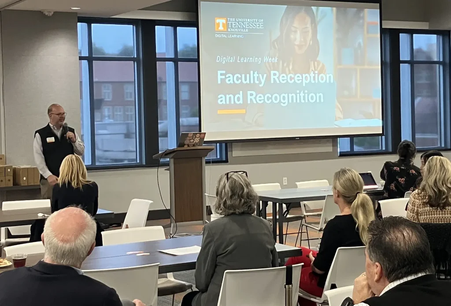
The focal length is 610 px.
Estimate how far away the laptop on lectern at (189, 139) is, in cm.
811.7
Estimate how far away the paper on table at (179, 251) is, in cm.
398.6
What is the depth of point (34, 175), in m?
8.086
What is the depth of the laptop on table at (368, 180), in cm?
750.4
